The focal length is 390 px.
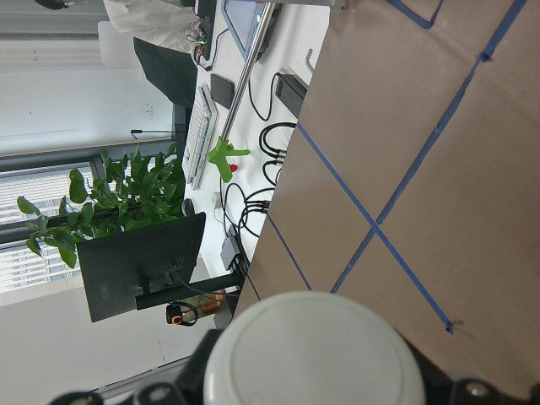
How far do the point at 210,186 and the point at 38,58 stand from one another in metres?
2.49

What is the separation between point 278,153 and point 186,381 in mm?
737

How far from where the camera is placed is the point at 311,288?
0.74 m

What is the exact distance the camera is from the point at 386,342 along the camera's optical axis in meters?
0.12

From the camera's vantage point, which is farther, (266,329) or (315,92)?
(315,92)

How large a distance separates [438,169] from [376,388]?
1.246 ft

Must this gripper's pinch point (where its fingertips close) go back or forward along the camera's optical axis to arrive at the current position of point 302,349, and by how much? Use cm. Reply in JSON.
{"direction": "back", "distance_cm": 4.3}

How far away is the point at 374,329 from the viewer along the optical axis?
0.402 feet

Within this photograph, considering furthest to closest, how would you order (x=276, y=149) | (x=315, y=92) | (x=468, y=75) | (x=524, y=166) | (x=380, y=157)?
(x=276, y=149) → (x=315, y=92) → (x=380, y=157) → (x=468, y=75) → (x=524, y=166)

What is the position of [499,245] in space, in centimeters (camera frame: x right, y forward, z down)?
(22.8, 39.2, 4.3)

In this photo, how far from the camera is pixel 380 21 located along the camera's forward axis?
0.47m

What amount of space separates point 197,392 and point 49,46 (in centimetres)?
353.6

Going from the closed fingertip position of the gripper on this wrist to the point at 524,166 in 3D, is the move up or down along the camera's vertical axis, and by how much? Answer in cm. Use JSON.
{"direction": "up", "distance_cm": 9.0}

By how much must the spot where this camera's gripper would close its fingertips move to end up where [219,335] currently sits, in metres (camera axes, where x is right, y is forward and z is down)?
(-0.031, -0.018, -0.009)

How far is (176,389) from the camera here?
0.11 m

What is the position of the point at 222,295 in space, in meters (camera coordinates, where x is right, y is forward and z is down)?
(-0.162, 1.284, 0.305)

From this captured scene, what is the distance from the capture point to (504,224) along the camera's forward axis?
0.38 metres

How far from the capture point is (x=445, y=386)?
10.7cm

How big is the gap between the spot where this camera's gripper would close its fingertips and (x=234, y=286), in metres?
1.10

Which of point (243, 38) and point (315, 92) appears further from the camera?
point (243, 38)

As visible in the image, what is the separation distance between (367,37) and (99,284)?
0.91 metres

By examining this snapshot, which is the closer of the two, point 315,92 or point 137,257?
point 315,92

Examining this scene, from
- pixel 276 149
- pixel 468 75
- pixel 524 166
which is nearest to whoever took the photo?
pixel 524 166

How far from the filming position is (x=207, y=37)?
1.12 metres

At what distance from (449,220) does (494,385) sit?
186 mm

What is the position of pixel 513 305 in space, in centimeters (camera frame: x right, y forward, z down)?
(24.1, 39.0, 10.3)

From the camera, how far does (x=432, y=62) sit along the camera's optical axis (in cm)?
42.1
